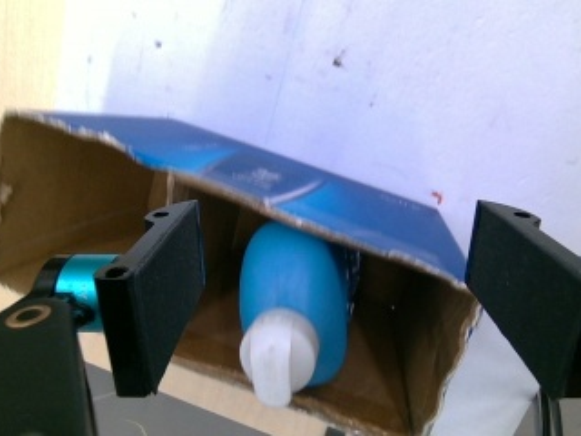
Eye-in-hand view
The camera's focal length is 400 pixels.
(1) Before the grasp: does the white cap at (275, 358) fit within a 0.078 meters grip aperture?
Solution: Yes.
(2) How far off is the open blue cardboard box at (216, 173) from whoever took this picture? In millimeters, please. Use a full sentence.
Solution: Seen from the camera, the open blue cardboard box at (216, 173) lies at a depth of 201 millimeters.
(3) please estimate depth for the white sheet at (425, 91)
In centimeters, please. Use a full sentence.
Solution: The range from the camera to the white sheet at (425, 91) is 30.9 centimeters.
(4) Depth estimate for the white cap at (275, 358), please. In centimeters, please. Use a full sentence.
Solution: The white cap at (275, 358) has a depth from the camera of 15.9 centimeters.
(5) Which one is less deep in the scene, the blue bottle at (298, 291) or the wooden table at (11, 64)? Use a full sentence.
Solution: Depth-wise, of the blue bottle at (298, 291) and the wooden table at (11, 64), the nearer is the blue bottle.
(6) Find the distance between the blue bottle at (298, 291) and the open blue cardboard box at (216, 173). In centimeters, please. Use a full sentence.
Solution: The 3D distance between the blue bottle at (298, 291) and the open blue cardboard box at (216, 173) comes to 7.3 centimeters.
